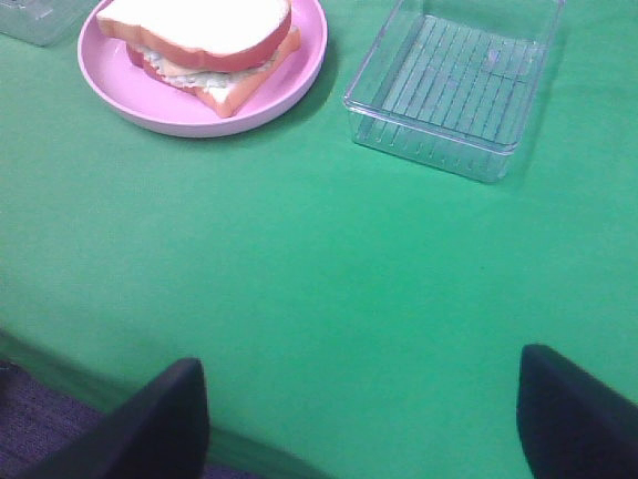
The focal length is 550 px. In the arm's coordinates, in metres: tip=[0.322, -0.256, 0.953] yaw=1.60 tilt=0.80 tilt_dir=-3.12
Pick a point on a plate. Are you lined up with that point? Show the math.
Plate: pixel (156, 105)
Going straight down, the gripper lands at: (343, 464)
Error right in the image ≈ -0.151 m
Error up in the image ≈ 0.275 m
Image right, in the arm's axes = (cos(yaw), sin(yaw)) = (cos(1.60), sin(1.60)) = (-0.029, 1.000)
Image up, in the arm's axes = (-sin(yaw), cos(yaw)) = (-1.000, -0.029)
Move = error right * image right + error up * image up = -0.151 * (-0.029, 1.000) + 0.275 * (-1.000, -0.029) = (-0.271, -0.159) m
New position = tip + move = (0.322, -0.256) + (-0.271, -0.159) = (0.051, -0.415) m
Length of the move = sqrt((-0.271)^2 + (-0.159)^2) = 0.314 m
Lined up (within 0.02 m)? 0.314 >= 0.02, so no
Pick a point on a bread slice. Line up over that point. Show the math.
Bread slice: pixel (217, 36)
Going straight down, the gripper lands at: (343, 464)
Error right in the image ≈ -0.097 m
Error up in the image ≈ 0.307 m
Image right, in the arm's axes = (cos(yaw), sin(yaw)) = (cos(1.60), sin(1.60)) = (-0.029, 1.000)
Image up, in the arm's axes = (-sin(yaw), cos(yaw)) = (-1.000, -0.029)
Move = error right * image right + error up * image up = -0.097 * (-0.029, 1.000) + 0.307 * (-1.000, -0.029) = (-0.304, -0.106) m
New position = tip + move = (0.322, -0.256) + (-0.304, -0.106) = (0.018, -0.362) m
Length of the move = sqrt((-0.304)^2 + (-0.106)^2) = 0.322 m
Lined up before moving (within 0.02 m)? 0.322 >= 0.02, so no
